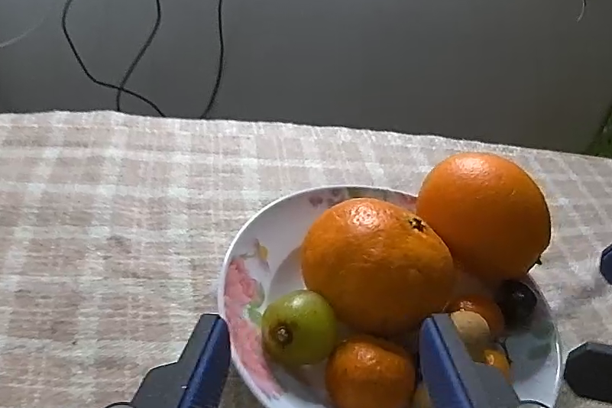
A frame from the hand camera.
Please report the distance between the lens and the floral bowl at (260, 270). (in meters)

0.228 meters

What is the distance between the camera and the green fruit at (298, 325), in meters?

0.187 meters

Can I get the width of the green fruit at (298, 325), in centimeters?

3.2 centimeters

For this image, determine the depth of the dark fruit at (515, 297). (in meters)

0.226 meters

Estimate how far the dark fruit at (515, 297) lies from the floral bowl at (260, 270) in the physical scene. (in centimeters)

13.1 centimeters

